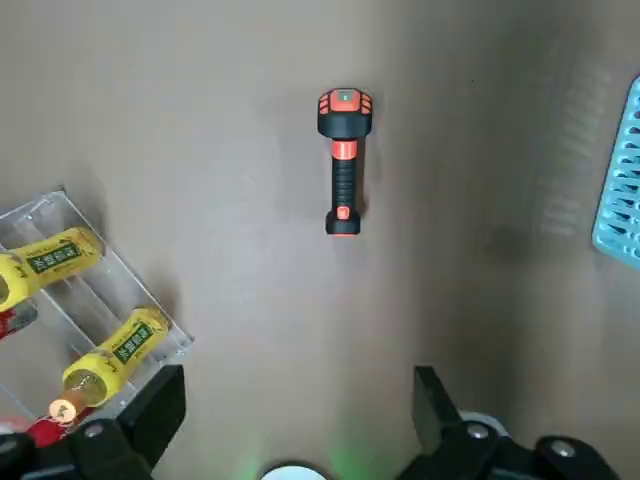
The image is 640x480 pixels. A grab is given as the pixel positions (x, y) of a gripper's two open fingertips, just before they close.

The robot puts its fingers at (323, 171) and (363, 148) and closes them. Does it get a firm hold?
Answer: Yes

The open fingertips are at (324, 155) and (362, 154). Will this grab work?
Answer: Yes

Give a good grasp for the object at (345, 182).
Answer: [[324, 163], [363, 166]]

